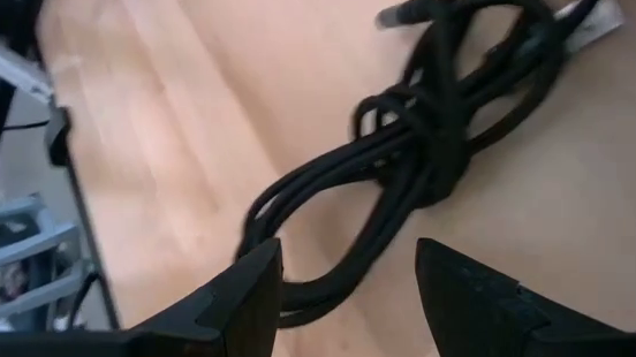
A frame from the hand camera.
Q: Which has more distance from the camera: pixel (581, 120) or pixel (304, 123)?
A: I'd go with pixel (304, 123).
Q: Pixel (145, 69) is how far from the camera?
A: That's 270 mm.
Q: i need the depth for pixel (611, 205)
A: 101 mm or so.
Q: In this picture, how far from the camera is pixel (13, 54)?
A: I'd say 403 mm.
